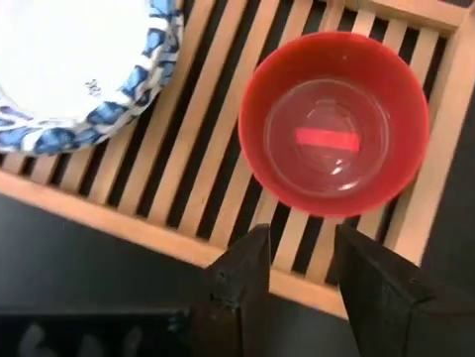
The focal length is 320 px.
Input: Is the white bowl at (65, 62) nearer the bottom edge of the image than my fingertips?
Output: No.
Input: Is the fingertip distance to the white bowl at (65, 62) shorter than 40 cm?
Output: Yes.
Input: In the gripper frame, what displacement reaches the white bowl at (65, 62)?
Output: Left 18.1 cm; up 5.8 cm; forward 17.9 cm.
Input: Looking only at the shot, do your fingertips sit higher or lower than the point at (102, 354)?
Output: Higher.
